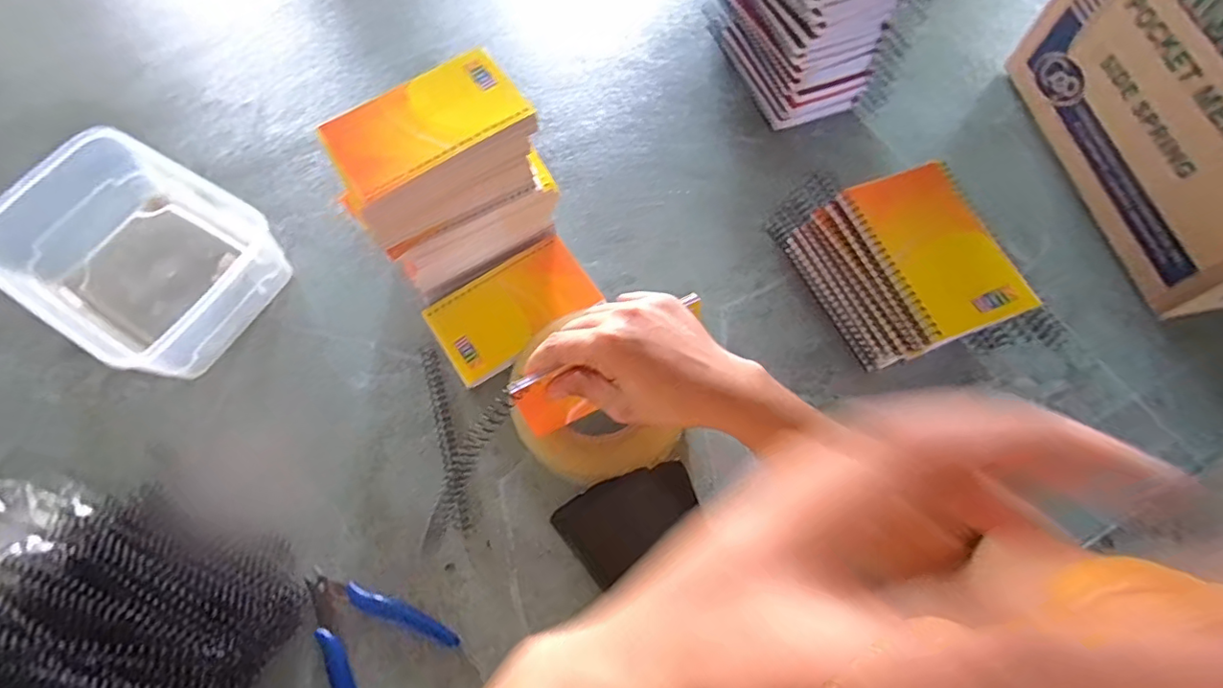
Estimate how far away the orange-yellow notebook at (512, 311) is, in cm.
46.9
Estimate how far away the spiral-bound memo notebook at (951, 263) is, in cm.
39.7
